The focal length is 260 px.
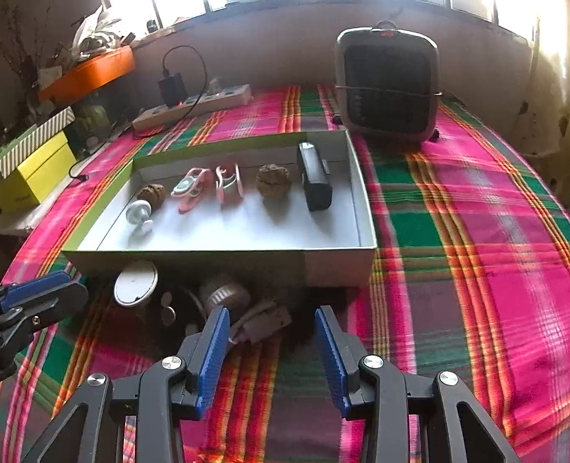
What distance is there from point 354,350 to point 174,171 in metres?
0.266

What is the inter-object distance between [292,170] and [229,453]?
0.232 meters

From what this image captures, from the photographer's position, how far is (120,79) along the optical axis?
0.487 meters

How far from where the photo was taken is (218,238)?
0.197m

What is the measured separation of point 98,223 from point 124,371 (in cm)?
15.4

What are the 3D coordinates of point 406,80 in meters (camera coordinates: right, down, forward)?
(0.129, -0.159, 0.217)

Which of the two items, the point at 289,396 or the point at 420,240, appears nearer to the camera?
the point at 289,396

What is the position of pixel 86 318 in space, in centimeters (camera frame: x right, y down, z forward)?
(-16.0, 6.9, 15.6)

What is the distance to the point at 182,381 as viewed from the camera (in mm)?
69

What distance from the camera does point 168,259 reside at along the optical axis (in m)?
0.147

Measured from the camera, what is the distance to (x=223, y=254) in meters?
0.139

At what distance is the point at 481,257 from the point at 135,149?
0.498 metres

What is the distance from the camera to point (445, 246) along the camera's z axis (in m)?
0.166

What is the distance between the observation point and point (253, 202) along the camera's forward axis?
22.1cm

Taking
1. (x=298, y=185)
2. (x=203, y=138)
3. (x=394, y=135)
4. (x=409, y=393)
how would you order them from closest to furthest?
(x=409, y=393)
(x=298, y=185)
(x=394, y=135)
(x=203, y=138)

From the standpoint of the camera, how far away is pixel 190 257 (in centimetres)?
14.3

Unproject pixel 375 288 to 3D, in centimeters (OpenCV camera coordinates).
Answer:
(5.6, 3.5, 15.2)

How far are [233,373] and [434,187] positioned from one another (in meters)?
0.223

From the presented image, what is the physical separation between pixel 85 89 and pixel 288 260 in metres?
0.620

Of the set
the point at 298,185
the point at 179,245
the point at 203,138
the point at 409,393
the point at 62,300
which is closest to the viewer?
the point at 409,393

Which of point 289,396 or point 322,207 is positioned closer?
point 289,396

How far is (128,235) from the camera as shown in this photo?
21.5 cm

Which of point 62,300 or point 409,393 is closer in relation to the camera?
point 409,393
